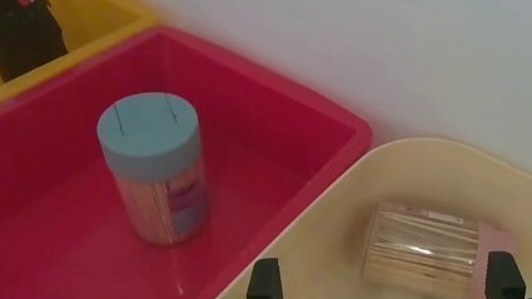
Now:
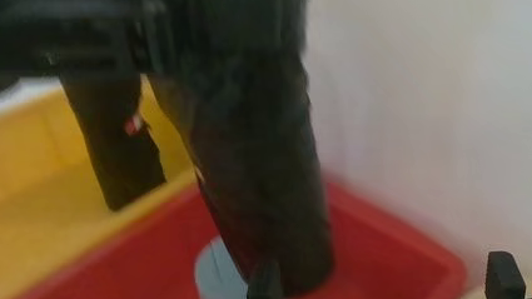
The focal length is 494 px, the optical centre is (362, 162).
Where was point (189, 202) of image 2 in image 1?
[91, 71]
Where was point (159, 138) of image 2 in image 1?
[60, 14]
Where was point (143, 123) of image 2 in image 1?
out of view
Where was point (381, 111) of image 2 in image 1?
out of view
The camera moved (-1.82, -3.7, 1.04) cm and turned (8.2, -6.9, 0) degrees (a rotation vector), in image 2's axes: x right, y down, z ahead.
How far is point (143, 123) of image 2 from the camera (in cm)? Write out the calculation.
Same point in image 1: out of view, so can't triangulate
Estimated depth ~ 36.2 cm
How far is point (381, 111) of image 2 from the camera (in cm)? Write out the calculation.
Same point in image 1: out of view, so can't triangulate
Estimated depth ~ 29.6 cm
